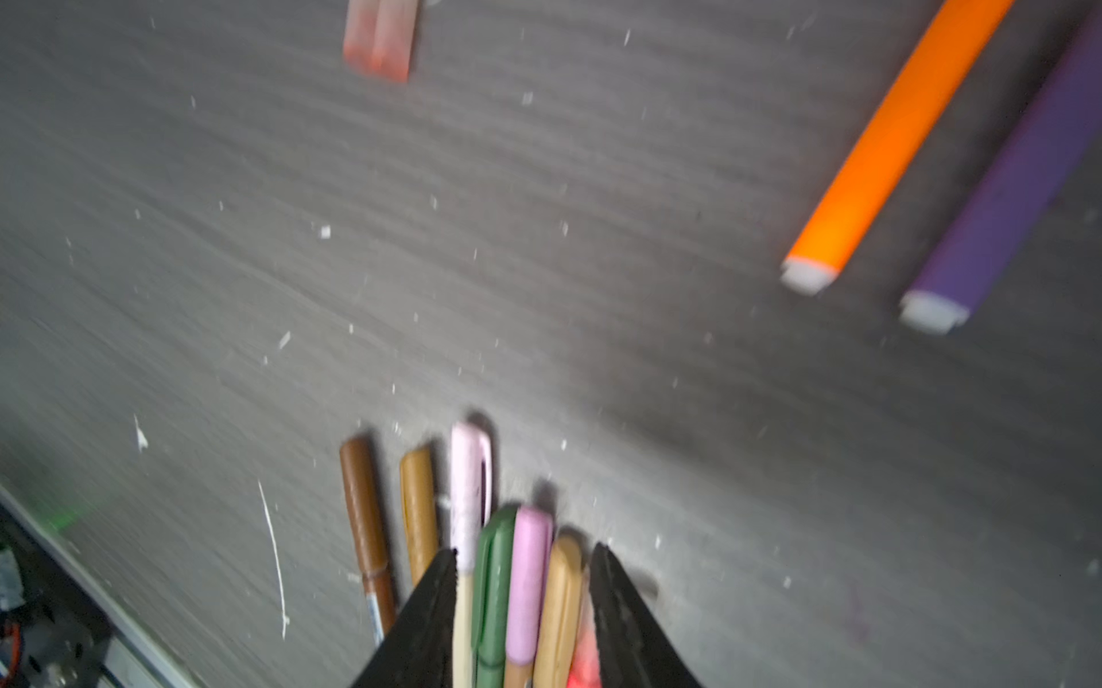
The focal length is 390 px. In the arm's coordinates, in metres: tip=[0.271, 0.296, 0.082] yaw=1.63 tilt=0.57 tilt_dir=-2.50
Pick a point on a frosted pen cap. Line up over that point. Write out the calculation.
Frosted pen cap: pixel (472, 464)
Going straight down, the gripper lands at: (579, 476)
Error right in the image ≈ -0.043 m
Error up in the image ≈ 0.004 m
Image right, in the arm's axes = (cos(yaw), sin(yaw)) = (cos(1.63), sin(1.63)) = (-0.059, 0.998)
Image up, in the arm's axes = (-sin(yaw), cos(yaw)) = (-0.998, -0.059)
Move = error right · image right + error up · image up = -0.043 · (-0.059, 0.998) + 0.004 · (-0.998, -0.059) = (-0.001, -0.043) m
Goal = tip + move = (0.271, 0.296) + (-0.001, -0.043) = (0.270, 0.253) m
Distance to move = √((-0.001)² + (-0.043)²) = 0.043 m
Lined up to begin with (within 0.02 m)? 0.043 ≥ 0.02, so no
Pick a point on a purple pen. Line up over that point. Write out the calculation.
Purple pen: pixel (985, 223)
Going straight down, the gripper lands at: (579, 476)
Error right in the image ≈ 0.118 m
Error up in the image ≈ 0.083 m
Image right, in the arm's axes = (cos(yaw), sin(yaw)) = (cos(1.63), sin(1.63)) = (-0.059, 0.998)
Image up, in the arm's axes = (-sin(yaw), cos(yaw)) = (-0.998, -0.059)
Move = error right · image right + error up · image up = 0.118 · (-0.059, 0.998) + 0.083 · (-0.998, -0.059) = (-0.090, 0.113) m
Goal = tip + move = (0.271, 0.296) + (-0.090, 0.113) = (0.181, 0.409) m
Distance to move = √((-0.090)² + 0.113²) = 0.144 m
Lined up to begin with (within 0.02 m)? 0.144 ≥ 0.02, so no
